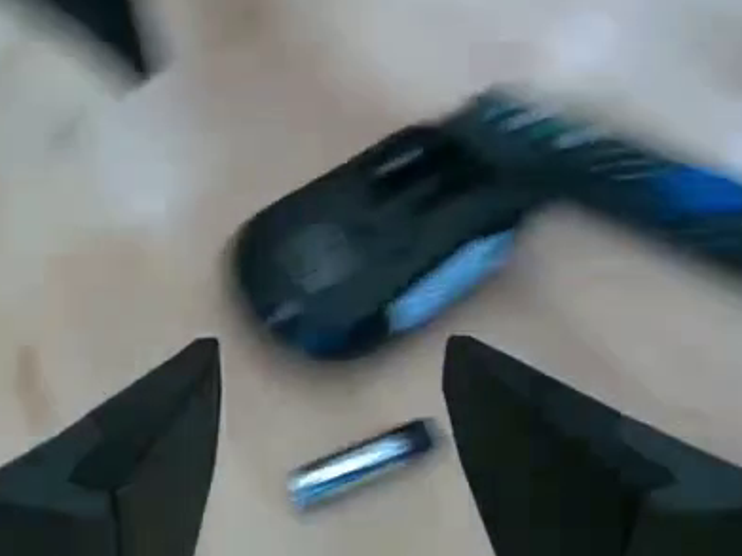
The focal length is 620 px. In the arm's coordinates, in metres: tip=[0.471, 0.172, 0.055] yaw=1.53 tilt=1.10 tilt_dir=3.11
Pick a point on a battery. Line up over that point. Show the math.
Battery: at (361, 462)
Going straight down, the gripper lands at: (330, 516)
Offset right in the picture ≈ 0.008 m
Offset up in the picture ≈ 0.013 m
Picture right, in the arm's axes = (cos(yaw), sin(yaw)) = (cos(1.53), sin(1.53)) = (0.041, 0.999)
Picture up, in the arm's axes = (-sin(yaw), cos(yaw)) = (-0.999, 0.041)
Move = offset right * picture right + offset up * picture up = 0.008 * (0.041, 0.999) + 0.013 * (-0.999, 0.041) = (-0.013, 0.009) m
New position = tip + move = (0.471, 0.172) + (-0.013, 0.009) = (0.458, 0.181) m
Distance to move = sqrt((-0.013)^2 + 0.009^2) = 0.016 m
Lined up already (within 0.02 m)? 0.016 < 0.02, so yes
